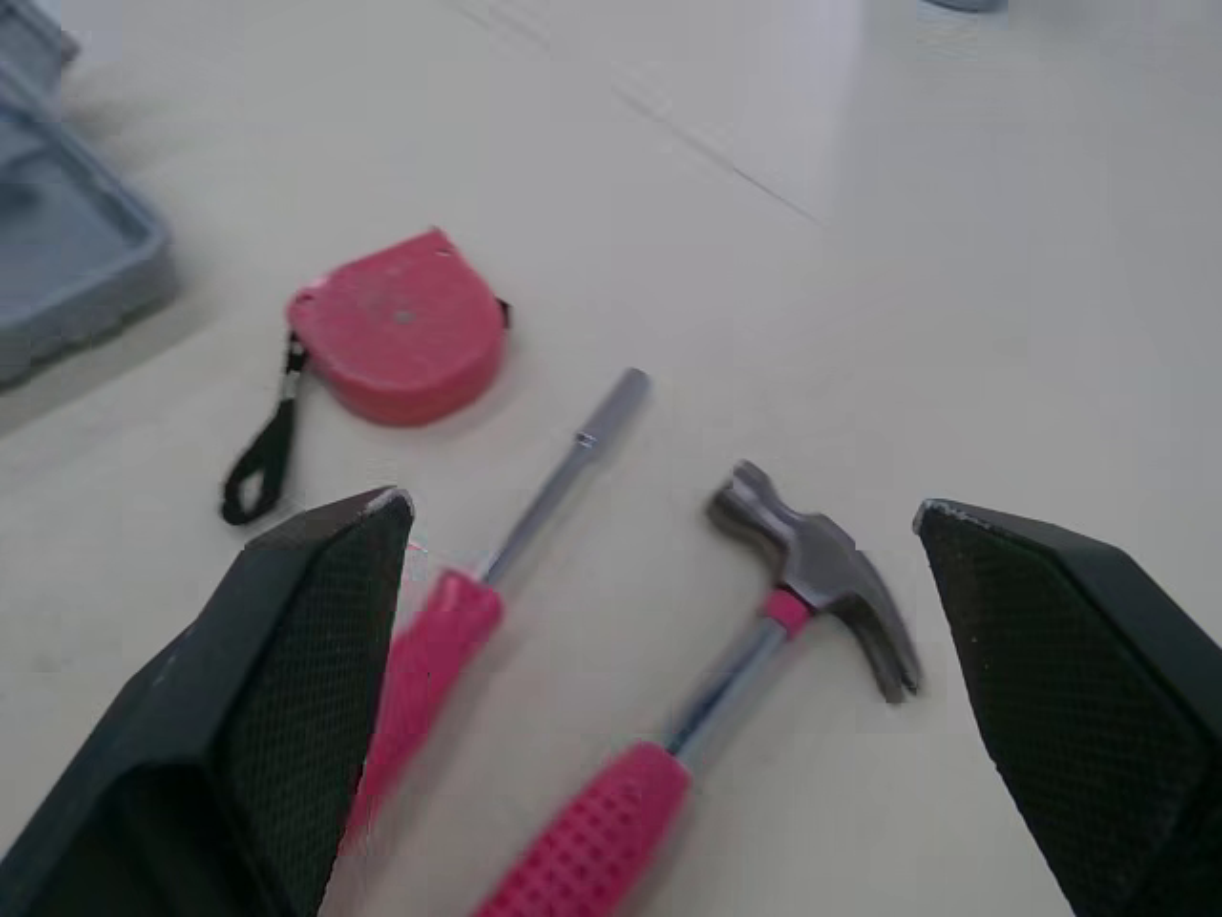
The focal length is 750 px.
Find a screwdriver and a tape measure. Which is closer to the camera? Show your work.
Screwdriver: at (461, 616), depth ≈ 17.8 cm
Tape measure: at (401, 329), depth ≈ 22.1 cm
Depths: 17.8 < 22.1
Closer to the camera: screwdriver
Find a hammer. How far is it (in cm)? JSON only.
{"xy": [592, 854], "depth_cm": 15.7}
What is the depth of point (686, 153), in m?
0.308
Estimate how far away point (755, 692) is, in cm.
19.2
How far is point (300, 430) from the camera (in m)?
0.212
